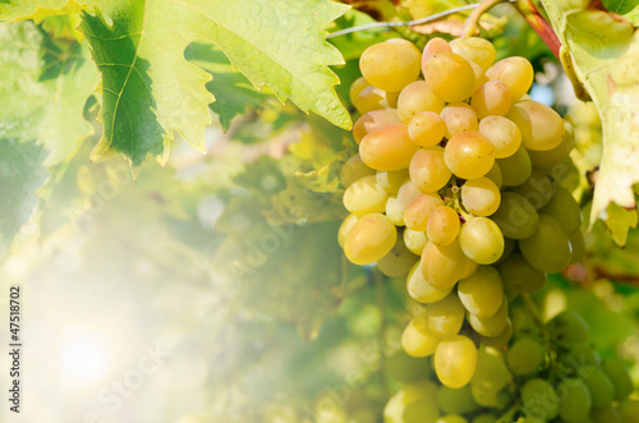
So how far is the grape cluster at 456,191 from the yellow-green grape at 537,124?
4.3 centimetres
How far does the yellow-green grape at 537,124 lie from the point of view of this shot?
32.8 centimetres
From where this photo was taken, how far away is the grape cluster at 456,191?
33.1 centimetres
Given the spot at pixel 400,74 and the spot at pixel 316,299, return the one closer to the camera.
the spot at pixel 400,74
